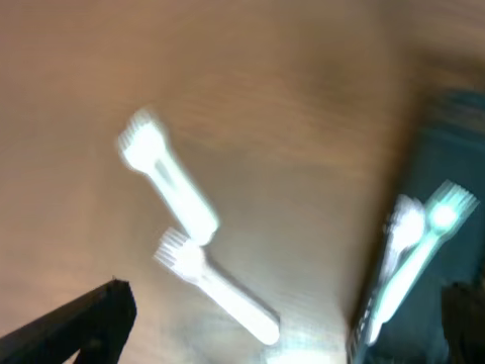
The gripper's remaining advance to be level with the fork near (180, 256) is 21.8 cm.
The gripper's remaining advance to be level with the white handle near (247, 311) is 18.8 cm.
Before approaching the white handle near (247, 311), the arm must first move 3.8 cm left and 21.1 cm down.
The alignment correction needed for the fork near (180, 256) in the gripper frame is 11.2 cm left and 16.0 cm down.
